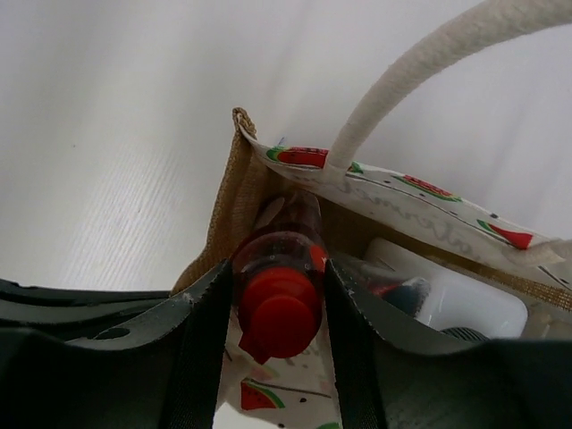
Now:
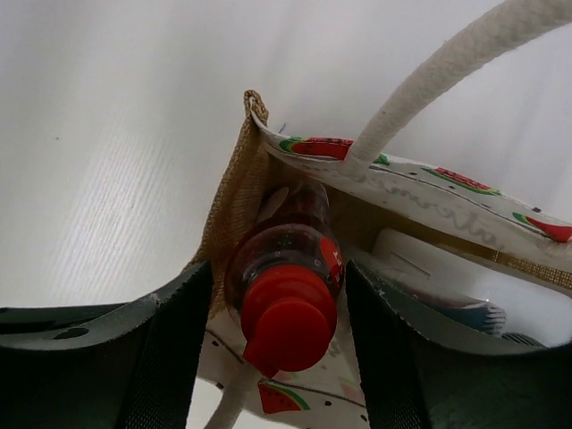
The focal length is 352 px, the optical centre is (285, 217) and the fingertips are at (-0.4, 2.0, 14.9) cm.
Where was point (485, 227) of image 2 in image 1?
[461, 237]
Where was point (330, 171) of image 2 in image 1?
[317, 181]
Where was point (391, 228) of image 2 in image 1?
[381, 238]
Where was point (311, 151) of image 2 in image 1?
[294, 160]
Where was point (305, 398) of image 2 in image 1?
[281, 397]
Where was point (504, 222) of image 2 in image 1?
[474, 231]
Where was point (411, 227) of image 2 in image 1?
[399, 238]
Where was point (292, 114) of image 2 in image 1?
[292, 126]
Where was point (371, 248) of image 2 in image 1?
[362, 255]
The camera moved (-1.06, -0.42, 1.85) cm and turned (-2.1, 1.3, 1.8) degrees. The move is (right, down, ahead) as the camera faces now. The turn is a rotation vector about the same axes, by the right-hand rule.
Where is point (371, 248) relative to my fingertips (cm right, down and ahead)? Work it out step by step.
In image 1: (362, 255)
Lens distortion: small
With the camera's turn undone = (362, 255) rotated by (2.1, -1.3, -1.8) degrees = (354, 240)
Parallax in x = 354 - 371 = -17 px
Pixels from centre = 354 - 285 = 69 px
Depth = (focal length * move right - pixels from centre * move ahead) / parallax = (352 * (-1.06) - 69 * 1.85) / (-17) = (-373.12 - 127.65) / (-17) = -500.77 / (-17) = 29.5 cm
Right of the camera = (x - centre x) * depth / focal length = (371 - 285) * 29.5 / 352 = 7.2 cm
Down from the camera = (y - centre y) * depth / focal length = (248 - 217) * 29.5 / 352 = 2.6 cm
From the fingertips = (right, down, depth) - fingertips = (7.2, 2.6, 29.5) - (-0.4, 2.0, 14.9) = (7.6, 0.6, 14.6) cm
Would the fingertips close on that exact spot? no
